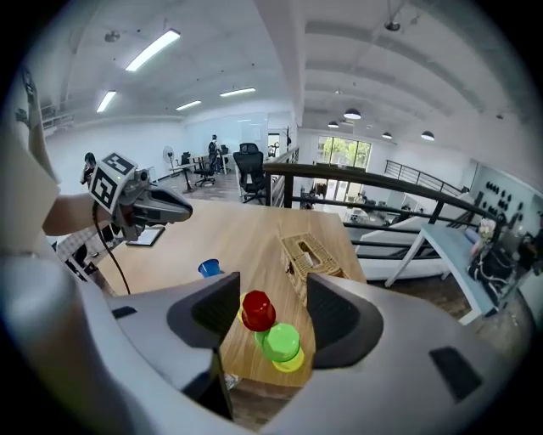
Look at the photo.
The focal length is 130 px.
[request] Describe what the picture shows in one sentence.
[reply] A gripper's dark fingers are over a wooden table with red, green and blue cups and a woven basket, in a bright white office with railings and desks.
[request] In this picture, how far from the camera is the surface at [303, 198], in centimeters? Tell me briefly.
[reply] 93 centimeters.
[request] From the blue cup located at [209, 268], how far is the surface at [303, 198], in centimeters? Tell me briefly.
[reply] Estimated: 76 centimeters.
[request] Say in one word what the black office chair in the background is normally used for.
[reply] Sitting
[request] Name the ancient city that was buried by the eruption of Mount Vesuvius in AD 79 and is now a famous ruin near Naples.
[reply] Pompeii
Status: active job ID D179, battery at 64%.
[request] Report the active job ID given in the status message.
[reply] The job ID is D179.
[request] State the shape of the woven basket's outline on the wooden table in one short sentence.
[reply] The basket is rectangular.
